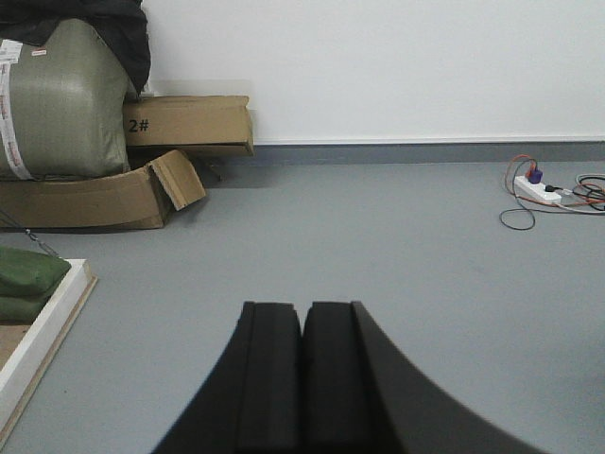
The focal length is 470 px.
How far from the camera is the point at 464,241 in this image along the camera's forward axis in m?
1.73

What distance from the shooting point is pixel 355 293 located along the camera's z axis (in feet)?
4.92

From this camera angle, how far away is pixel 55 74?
162.1 cm

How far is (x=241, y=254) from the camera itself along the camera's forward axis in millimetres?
1683

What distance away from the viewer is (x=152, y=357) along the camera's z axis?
128.9 cm

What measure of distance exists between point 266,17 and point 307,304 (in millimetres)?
1230

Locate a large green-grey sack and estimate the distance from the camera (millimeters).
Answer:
[56, 99], 1603 millimeters

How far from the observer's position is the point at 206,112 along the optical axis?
6.262ft

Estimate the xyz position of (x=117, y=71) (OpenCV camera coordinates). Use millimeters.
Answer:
(-700, -533, 1794)

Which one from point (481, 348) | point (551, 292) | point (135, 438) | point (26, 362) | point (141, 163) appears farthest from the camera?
point (141, 163)

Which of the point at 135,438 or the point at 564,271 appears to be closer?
the point at 135,438

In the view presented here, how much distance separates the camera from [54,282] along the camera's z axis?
4.545 ft

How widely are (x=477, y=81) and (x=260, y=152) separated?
3.403ft

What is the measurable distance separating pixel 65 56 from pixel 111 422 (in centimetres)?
123.1

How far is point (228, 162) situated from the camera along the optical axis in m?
2.30

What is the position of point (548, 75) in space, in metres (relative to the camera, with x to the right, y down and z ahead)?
(1.080, -0.598, 2.070)

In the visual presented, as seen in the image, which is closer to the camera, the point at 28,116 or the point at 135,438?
the point at 135,438

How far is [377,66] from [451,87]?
1.142 feet
